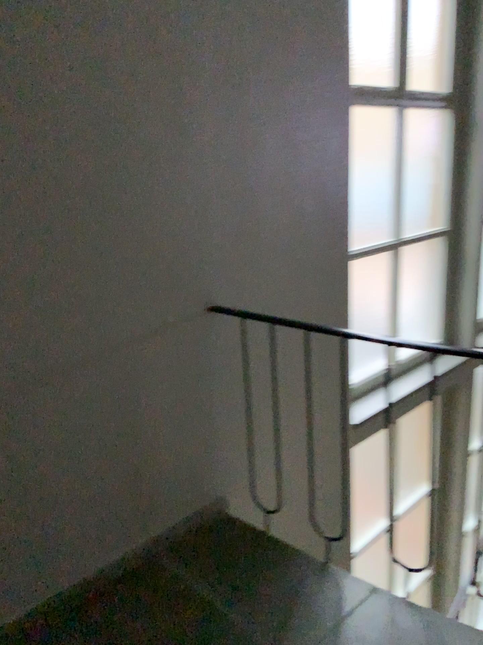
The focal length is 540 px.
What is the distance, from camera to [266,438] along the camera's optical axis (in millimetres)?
2436

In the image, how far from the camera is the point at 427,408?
168 inches

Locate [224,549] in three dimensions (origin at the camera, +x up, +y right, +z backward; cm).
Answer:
(-90, -6, -207)

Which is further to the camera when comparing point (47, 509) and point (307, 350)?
point (307, 350)

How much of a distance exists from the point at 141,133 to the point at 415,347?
151cm

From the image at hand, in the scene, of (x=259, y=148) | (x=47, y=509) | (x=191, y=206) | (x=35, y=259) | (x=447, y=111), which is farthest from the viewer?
(x=447, y=111)

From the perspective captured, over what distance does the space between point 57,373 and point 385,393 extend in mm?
2175

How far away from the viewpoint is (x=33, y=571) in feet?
5.73

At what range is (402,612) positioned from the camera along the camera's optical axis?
176 cm

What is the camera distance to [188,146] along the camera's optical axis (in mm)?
1908

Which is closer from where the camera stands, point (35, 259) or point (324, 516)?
point (35, 259)

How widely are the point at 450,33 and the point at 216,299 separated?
9.54ft

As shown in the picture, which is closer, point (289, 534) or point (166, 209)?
point (166, 209)

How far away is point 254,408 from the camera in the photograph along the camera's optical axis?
2.36 m

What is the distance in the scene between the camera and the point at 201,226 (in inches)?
79.0

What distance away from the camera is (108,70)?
1656 millimetres

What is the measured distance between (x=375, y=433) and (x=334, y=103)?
1965 mm

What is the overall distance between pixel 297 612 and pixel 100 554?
0.72 m

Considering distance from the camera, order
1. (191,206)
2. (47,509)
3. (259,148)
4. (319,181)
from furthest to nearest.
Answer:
1. (319,181)
2. (259,148)
3. (191,206)
4. (47,509)

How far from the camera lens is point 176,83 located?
1.83 m

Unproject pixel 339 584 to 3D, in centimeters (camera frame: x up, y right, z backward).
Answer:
(-94, 35, -187)

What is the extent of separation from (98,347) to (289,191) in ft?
3.51

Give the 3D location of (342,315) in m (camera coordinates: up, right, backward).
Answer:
(0.00, 0.51, -2.70)
